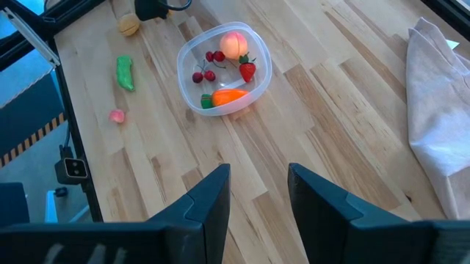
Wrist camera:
(1) Which one is less far from the gripper tips: the pinkish-beige cloth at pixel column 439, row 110 or the orange carrot?
Solution: Pretty sure it's the orange carrot.
